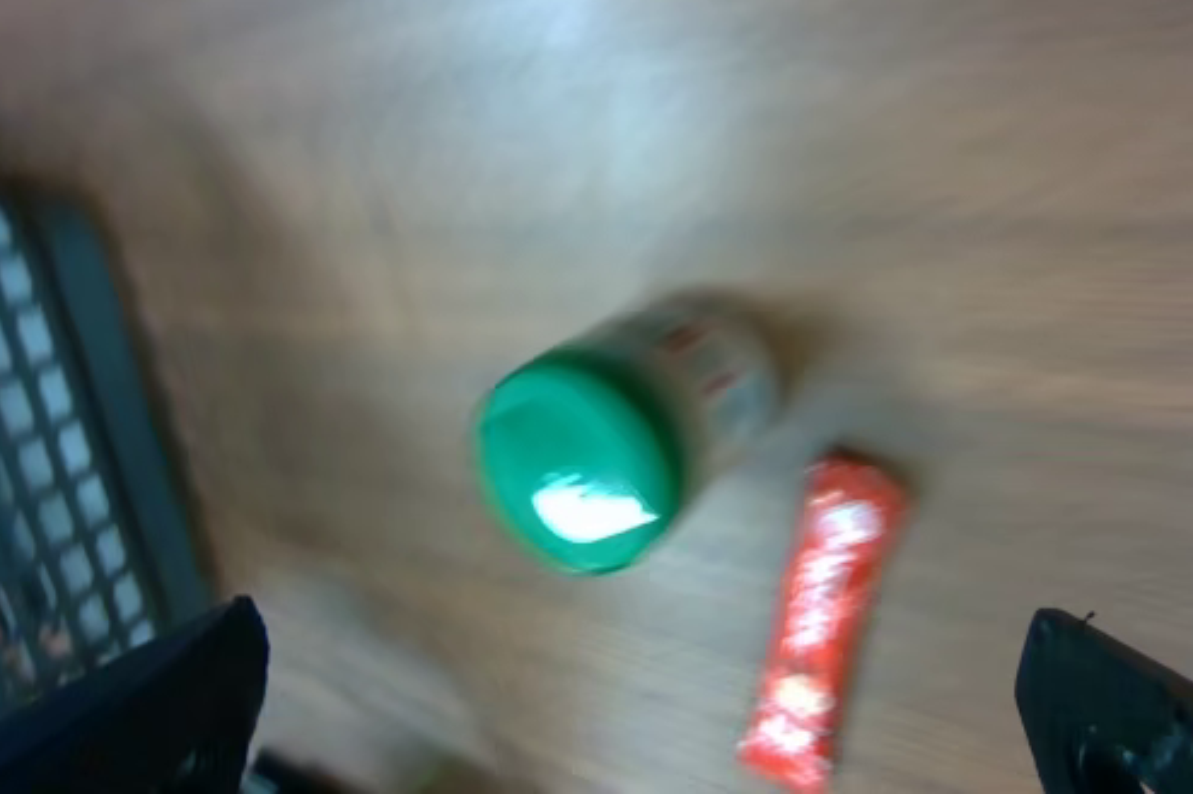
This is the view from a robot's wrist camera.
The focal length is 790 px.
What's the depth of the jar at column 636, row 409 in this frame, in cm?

22 cm

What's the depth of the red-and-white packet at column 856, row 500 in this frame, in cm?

26 cm

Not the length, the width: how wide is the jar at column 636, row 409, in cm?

6 cm

